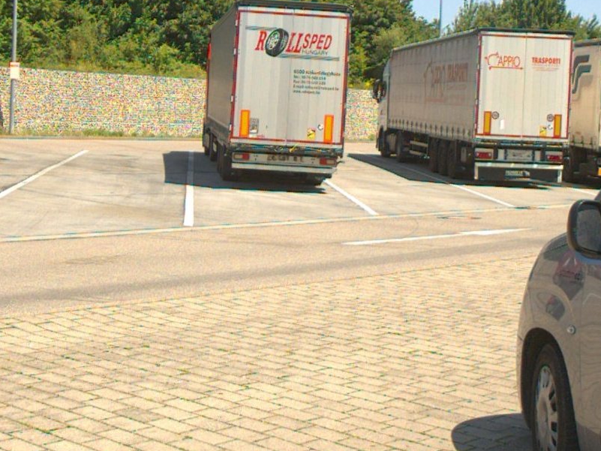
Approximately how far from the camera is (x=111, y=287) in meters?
11.2

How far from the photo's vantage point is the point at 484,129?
106 ft

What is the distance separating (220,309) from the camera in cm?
920

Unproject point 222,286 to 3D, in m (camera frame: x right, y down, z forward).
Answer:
(-0.73, 0.54, 11.32)

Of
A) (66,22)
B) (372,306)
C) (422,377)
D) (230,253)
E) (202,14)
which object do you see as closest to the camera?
(422,377)

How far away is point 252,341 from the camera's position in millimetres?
8057

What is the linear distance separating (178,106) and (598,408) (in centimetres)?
5075

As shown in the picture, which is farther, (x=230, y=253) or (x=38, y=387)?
(x=230, y=253)

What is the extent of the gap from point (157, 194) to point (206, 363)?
676 inches

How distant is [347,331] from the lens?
27.9 feet

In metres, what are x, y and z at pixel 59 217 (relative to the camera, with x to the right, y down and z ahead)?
(-3.81, -0.11, 19.02)

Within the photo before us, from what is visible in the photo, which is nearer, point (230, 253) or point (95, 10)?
point (230, 253)

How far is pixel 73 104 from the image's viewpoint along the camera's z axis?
1978 inches

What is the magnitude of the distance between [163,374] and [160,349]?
2.47ft

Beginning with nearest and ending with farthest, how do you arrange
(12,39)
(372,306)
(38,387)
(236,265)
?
(38,387), (372,306), (236,265), (12,39)

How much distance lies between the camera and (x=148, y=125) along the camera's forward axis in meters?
53.3

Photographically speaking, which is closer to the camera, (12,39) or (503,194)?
(503,194)

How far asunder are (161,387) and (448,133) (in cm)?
2964

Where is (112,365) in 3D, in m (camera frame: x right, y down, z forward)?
(-1.09, 0.78, 7.06)

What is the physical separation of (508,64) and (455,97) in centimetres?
269

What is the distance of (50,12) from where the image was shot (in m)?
51.9

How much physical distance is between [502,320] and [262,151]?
18.8 m

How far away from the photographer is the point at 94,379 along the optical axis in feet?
21.9
